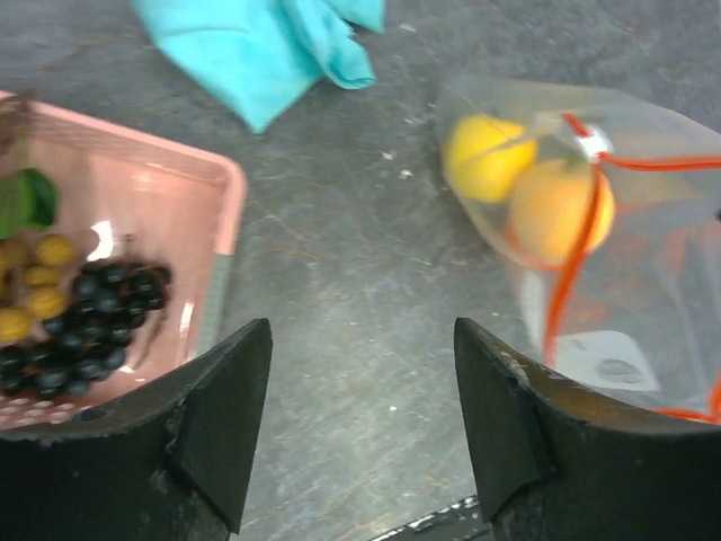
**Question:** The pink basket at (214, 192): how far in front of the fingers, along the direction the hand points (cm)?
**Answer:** 20.8 cm.

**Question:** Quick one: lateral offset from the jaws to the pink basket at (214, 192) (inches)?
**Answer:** 4.9 in to the left.

